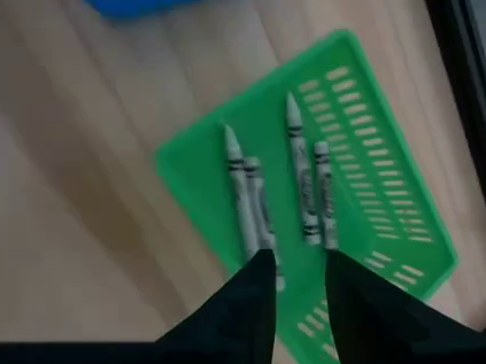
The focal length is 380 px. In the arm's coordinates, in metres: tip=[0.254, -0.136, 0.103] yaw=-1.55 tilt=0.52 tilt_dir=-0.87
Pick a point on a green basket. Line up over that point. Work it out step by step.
Green basket: pixel (359, 164)
Going straight down, the gripper lands at: (206, 227)
Offset right in the image: about 0.089 m
Offset up in the image: about 0.036 m
Image right, in the arm's axes = (cos(yaw), sin(yaw)) = (cos(-1.55), sin(-1.55)) = (0.021, -1.000)
Image up, in the arm's axes = (-sin(yaw), cos(yaw)) = (1.000, 0.021)
Move = offset right * image right + offset up * image up = 0.089 * (0.021, -1.000) + 0.036 * (1.000, 0.021) = (0.038, -0.088) m
New position = tip + move = (0.254, -0.136) + (0.038, -0.088) = (0.292, -0.224) m
Distance to move = sqrt(0.038^2 + (-0.088)^2) = 0.096 m
Already lined up (within 0.02 m)? 0.096 >= 0.02, so no
